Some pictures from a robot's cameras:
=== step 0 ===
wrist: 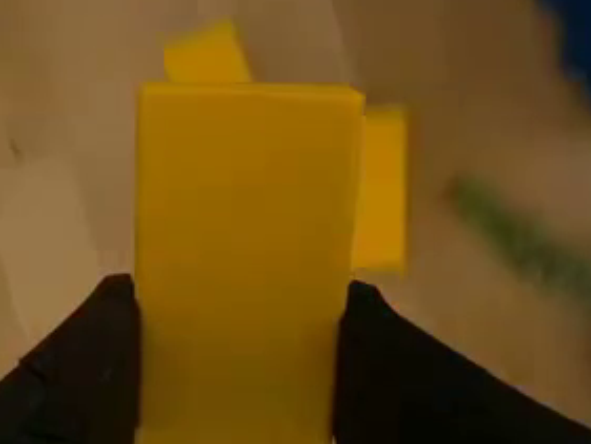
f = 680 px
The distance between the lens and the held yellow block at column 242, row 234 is 9.2 cm.
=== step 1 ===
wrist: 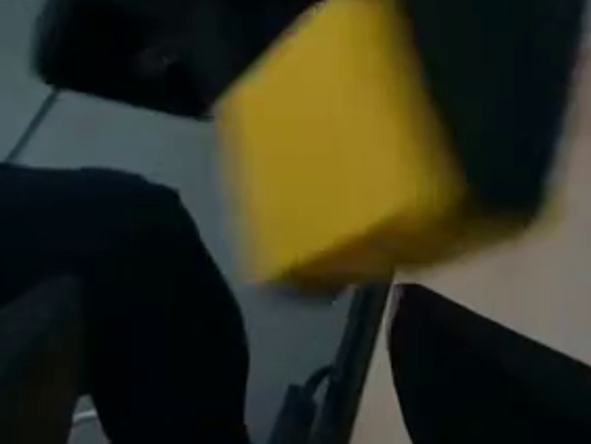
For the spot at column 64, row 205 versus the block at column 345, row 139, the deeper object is the spot at column 64, row 205.
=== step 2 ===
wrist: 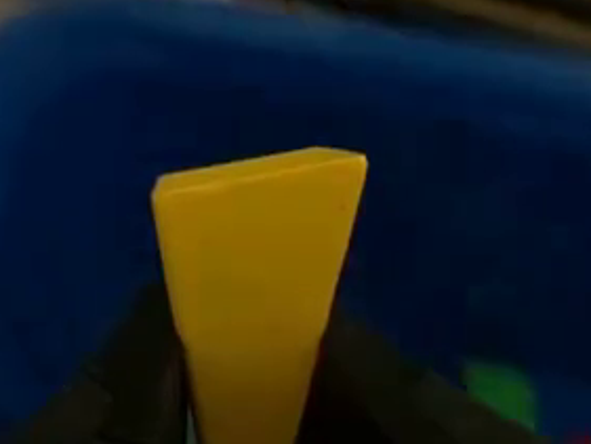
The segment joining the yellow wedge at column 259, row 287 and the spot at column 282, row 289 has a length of 0.3 cm.
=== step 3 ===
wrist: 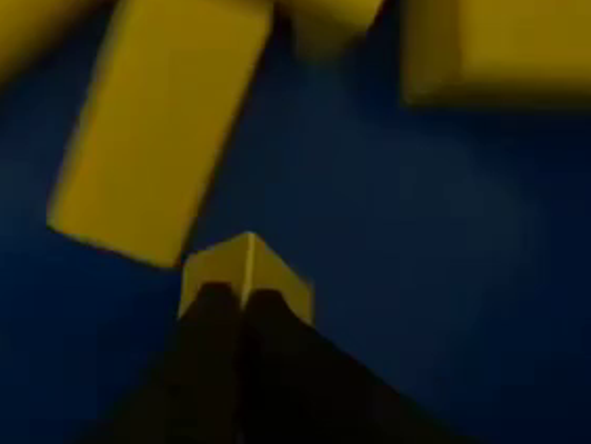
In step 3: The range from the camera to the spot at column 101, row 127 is 13.9 cm.
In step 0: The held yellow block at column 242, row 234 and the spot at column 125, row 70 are 21.1 cm apart.
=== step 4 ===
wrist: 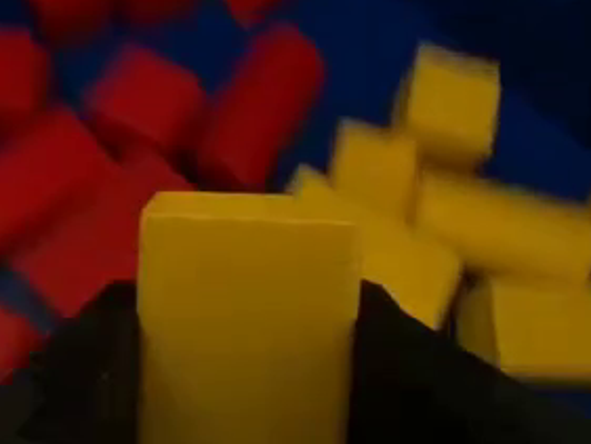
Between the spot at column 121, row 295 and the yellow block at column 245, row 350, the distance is 2.0 cm.
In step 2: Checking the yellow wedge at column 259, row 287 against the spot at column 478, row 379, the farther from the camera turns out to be the spot at column 478, row 379.
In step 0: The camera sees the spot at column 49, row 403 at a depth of 6.4 cm.
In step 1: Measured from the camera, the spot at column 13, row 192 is 65.2 cm away.
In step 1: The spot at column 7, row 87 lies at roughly 248.6 cm from the camera.
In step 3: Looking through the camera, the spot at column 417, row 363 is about 17.0 cm away.
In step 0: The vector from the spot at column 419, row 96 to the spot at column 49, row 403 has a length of 25.6 cm.
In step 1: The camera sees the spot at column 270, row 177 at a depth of 10.2 cm.
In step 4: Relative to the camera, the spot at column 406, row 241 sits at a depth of 23.2 cm.
